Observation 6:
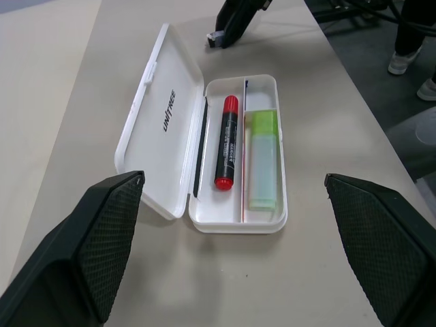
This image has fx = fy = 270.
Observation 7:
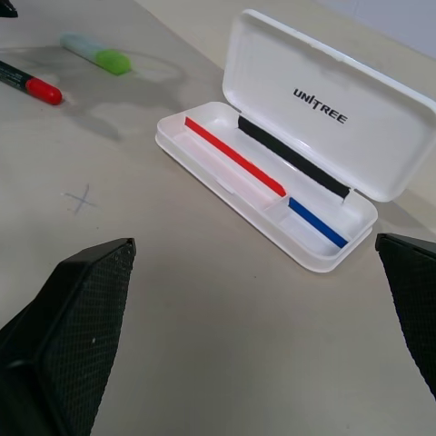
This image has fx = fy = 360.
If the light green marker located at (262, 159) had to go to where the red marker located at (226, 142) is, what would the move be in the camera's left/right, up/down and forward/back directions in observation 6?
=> Left 4 centimetres, up 2 centimetres and forward 1 centimetre.
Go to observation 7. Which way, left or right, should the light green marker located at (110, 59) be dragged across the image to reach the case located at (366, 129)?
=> Right.
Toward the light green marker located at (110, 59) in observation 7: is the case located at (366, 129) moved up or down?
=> Up.
